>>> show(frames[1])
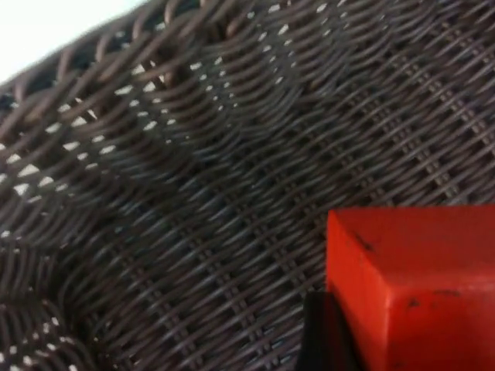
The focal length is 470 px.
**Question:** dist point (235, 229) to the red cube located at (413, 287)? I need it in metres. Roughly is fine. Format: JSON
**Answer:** {"estimate_m": 0.10}

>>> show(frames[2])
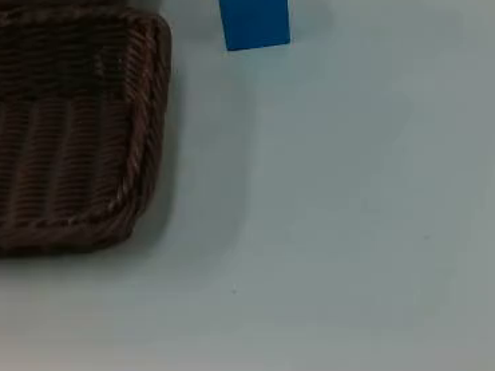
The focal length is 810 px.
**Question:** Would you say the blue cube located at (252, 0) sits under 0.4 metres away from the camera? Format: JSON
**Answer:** {"estimate": false}

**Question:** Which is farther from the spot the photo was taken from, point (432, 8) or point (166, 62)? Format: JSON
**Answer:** {"estimate": "point (432, 8)"}

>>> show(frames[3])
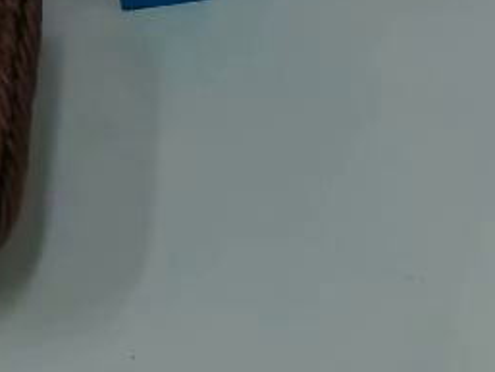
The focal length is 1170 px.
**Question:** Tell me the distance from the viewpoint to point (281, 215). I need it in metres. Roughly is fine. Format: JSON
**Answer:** {"estimate_m": 0.52}

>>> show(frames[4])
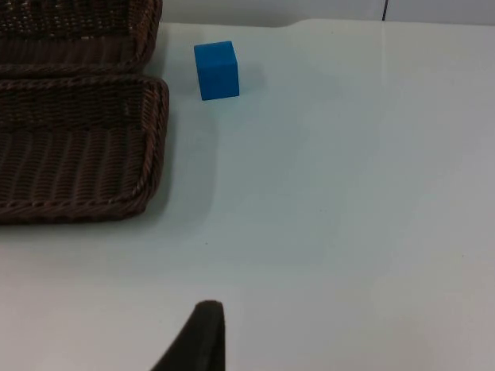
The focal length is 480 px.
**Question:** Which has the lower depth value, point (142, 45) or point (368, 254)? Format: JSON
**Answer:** {"estimate": "point (368, 254)"}

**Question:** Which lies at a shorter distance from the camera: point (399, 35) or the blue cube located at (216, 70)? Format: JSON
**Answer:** {"estimate": "blue cube located at (216, 70)"}

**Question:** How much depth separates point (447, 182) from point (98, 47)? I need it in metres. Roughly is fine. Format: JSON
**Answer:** {"estimate_m": 0.17}

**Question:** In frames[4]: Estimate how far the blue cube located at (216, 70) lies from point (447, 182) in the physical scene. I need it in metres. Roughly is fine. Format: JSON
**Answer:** {"estimate_m": 0.29}

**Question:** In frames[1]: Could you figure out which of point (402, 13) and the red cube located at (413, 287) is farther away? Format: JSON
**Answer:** {"estimate": "point (402, 13)"}

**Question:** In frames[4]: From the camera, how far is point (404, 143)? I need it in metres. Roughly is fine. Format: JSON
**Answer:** {"estimate_m": 0.56}

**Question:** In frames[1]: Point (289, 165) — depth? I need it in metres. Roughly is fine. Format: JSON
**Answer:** {"estimate_m": 0.18}

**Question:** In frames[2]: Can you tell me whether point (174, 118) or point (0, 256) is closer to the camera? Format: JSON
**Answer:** {"estimate": "point (0, 256)"}

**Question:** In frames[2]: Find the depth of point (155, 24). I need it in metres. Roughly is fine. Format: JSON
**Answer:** {"estimate_m": 0.54}

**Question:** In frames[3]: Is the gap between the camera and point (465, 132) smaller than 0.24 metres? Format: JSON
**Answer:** {"estimate": false}

